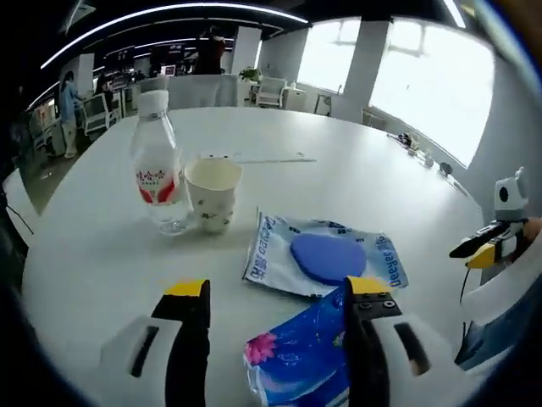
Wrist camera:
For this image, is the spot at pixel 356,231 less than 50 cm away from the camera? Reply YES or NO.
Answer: YES.
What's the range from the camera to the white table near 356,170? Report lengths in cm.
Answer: About 47.1 cm.
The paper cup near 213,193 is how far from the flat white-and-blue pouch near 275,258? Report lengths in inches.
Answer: About 4.0 in.
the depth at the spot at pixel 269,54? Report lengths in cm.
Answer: About 435.7 cm.
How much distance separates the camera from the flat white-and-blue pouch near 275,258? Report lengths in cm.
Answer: About 20.4 cm.
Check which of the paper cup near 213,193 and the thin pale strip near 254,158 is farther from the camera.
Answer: The thin pale strip.
